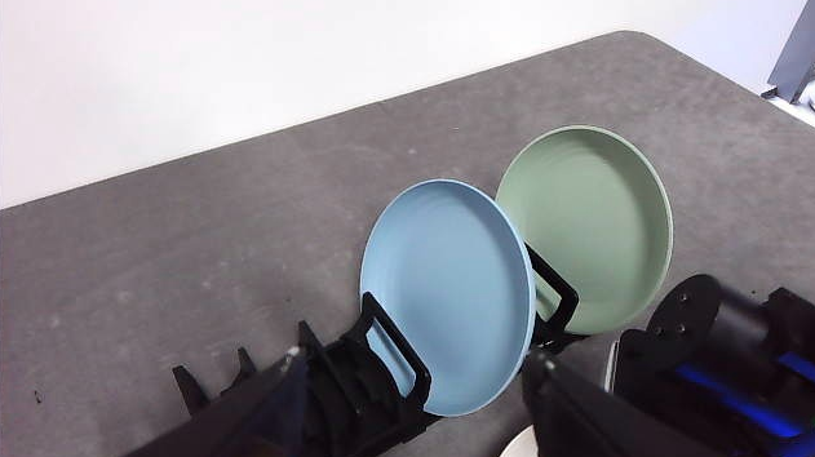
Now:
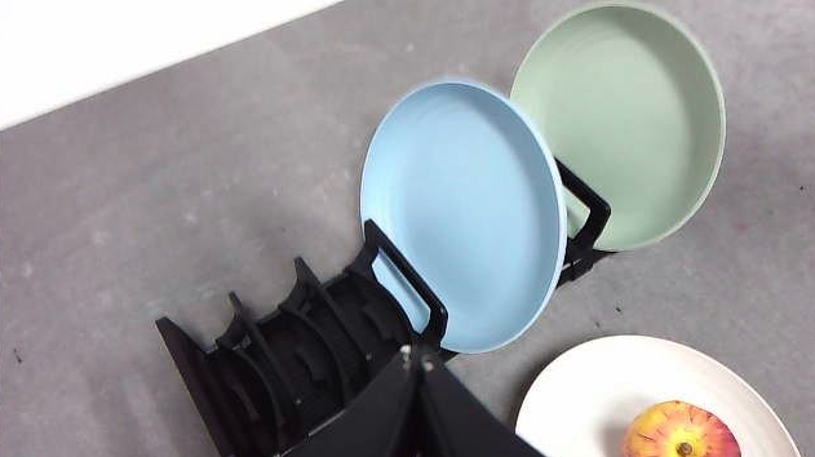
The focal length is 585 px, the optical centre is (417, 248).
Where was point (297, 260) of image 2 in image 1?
[301, 323]
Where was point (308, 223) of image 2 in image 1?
[311, 296]
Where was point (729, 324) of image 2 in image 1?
hidden
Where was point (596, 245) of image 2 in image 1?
[566, 329]
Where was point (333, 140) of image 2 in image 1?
[339, 224]
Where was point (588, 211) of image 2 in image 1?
[559, 297]
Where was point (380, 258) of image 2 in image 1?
[374, 328]
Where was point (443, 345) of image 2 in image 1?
[425, 408]
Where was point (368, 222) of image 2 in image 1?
[366, 295]
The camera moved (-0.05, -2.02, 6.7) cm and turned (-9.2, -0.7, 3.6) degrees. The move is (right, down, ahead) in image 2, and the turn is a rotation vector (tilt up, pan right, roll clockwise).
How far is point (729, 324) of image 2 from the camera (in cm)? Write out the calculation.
Same point in image 1: hidden, so can't triangulate
Depth by eye ≈ 50.3 cm
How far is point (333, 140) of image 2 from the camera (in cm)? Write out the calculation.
Same point in image 1: (339, 224)
Lens distortion: small
Without the rotation = (339, 224) rotated by (9.2, 0.7, -3.6) degrees = (340, 133)
Disparity in x = 340 - 333 = 7 px, too small to triangulate
Depth by eye ≈ 63.5 cm
